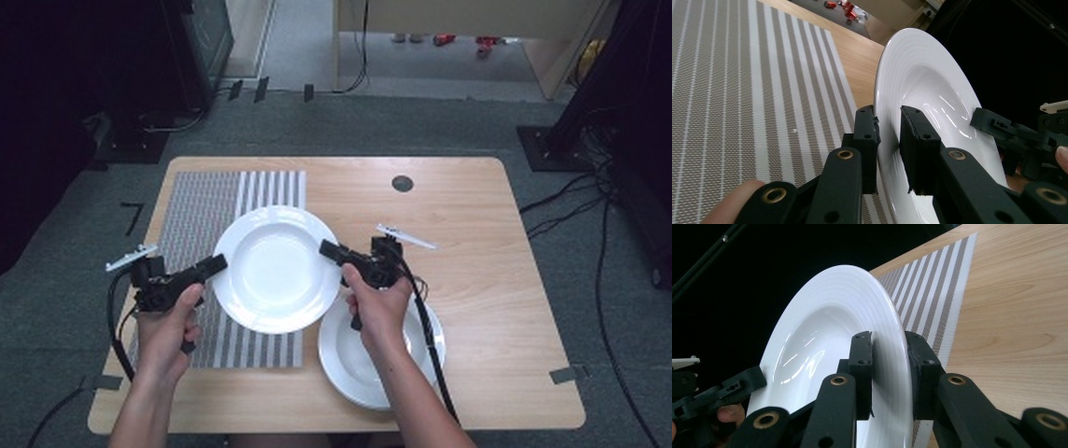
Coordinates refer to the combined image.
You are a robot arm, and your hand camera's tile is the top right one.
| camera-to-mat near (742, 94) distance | 21.3 cm. |
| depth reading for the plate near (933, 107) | 20.6 cm. |
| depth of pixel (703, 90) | 19.1 cm. |
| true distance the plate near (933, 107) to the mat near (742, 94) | 20.0 cm. |
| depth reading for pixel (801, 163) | 21.0 cm. |
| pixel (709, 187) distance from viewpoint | 15.3 cm. |
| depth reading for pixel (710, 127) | 17.7 cm. |
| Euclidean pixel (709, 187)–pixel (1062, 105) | 38.3 cm. |
